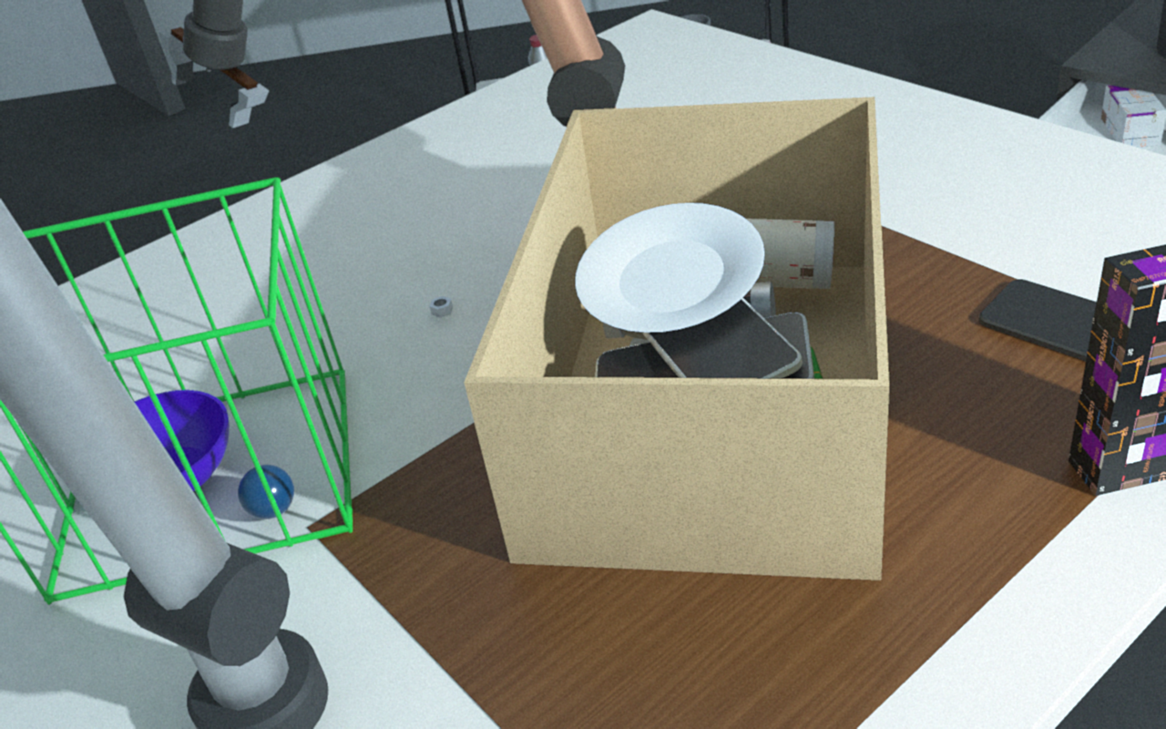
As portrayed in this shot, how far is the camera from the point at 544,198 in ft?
2.902

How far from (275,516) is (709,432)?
0.369 meters

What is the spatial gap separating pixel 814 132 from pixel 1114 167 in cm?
36.9

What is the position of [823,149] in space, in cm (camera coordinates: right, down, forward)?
(20.8, -18.6, 97.6)

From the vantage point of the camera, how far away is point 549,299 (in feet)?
2.949

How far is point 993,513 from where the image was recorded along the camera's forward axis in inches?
31.16

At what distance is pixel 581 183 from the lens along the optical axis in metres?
1.008

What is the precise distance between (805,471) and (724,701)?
0.152 meters

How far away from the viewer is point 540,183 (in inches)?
49.64

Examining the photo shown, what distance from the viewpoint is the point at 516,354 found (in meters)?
0.808

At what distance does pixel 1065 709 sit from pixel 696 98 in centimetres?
88.7

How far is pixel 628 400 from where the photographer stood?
0.698 m

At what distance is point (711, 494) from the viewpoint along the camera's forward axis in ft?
2.415

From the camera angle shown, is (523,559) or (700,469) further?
(523,559)

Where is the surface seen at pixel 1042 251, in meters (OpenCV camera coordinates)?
(0.421, -0.103, 1.030)

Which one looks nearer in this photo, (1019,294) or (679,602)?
(679,602)

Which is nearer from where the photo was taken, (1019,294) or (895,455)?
(895,455)
